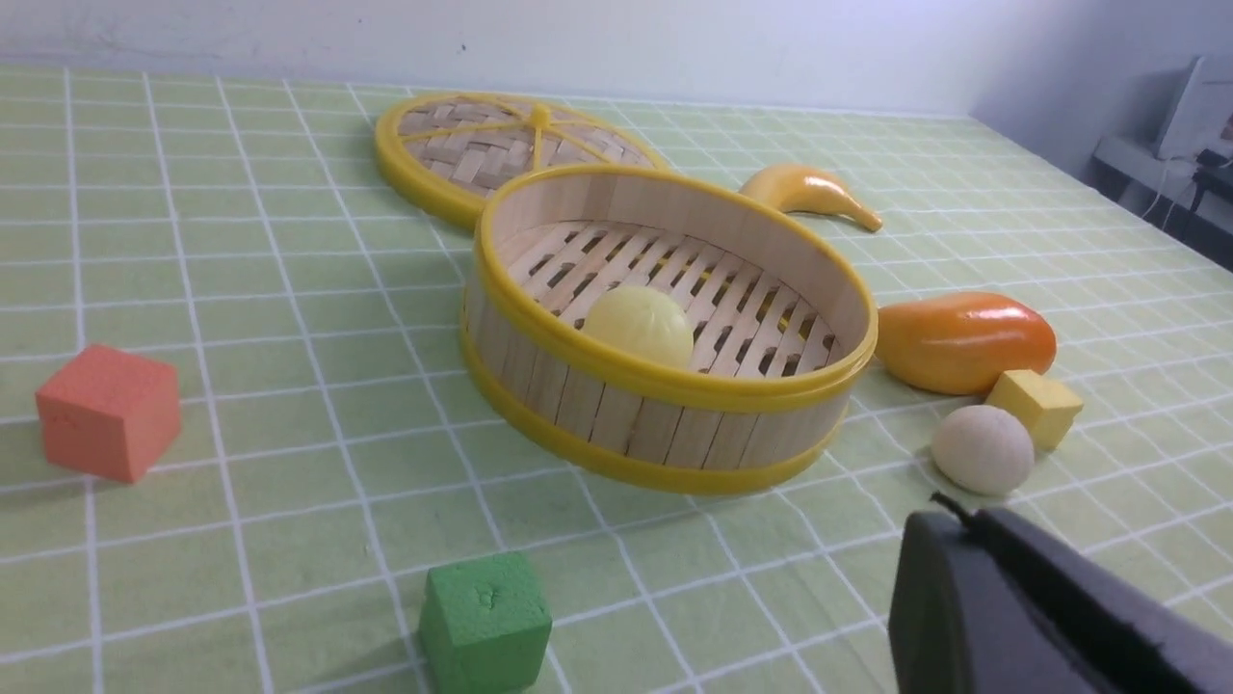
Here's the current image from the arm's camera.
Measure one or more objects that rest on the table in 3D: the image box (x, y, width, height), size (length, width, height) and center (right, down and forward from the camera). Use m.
1. red block: [36, 344, 145, 140]; [0.039, 0.033, 0.035]; [-0.197, 0.029, 0.344] m

